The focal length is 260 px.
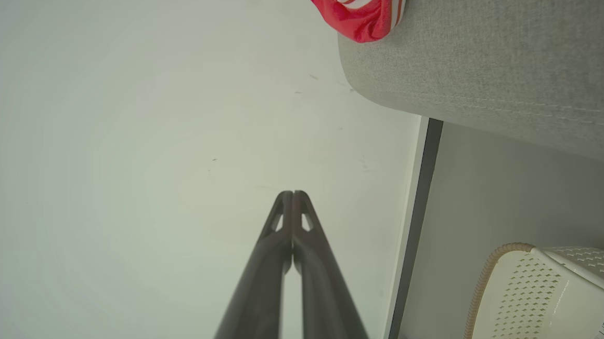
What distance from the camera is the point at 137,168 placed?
586 millimetres

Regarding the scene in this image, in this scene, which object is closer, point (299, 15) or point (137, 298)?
point (299, 15)

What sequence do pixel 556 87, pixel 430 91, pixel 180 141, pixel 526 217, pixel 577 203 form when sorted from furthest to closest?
pixel 180 141, pixel 526 217, pixel 577 203, pixel 430 91, pixel 556 87

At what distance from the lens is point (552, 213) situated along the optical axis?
408 mm

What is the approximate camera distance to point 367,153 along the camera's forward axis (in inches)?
25.50

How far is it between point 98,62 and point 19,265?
0.595 metres

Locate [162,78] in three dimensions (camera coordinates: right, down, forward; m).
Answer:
(-0.289, -0.189, 0.518)

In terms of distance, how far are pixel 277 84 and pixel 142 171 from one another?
14.82 inches

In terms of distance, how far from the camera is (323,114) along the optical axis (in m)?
0.592

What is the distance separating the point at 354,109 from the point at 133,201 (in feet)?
1.915

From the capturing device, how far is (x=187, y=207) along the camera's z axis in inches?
25.56

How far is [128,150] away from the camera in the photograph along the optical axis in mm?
566

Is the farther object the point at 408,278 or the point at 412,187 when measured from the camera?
the point at 408,278

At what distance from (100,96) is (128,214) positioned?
0.956 feet

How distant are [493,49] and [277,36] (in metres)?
0.451

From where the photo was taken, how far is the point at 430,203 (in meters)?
0.738

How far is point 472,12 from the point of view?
14.6cm

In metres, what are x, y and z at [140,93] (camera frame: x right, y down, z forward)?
(-0.338, -0.159, 0.523)

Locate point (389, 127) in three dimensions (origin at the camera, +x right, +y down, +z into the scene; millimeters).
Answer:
(214, -102, 624)

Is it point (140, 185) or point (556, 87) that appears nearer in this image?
point (556, 87)

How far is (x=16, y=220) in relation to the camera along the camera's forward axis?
0.576 metres

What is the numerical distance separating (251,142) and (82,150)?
1.219 feet

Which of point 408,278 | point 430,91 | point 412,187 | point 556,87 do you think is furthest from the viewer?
point 408,278
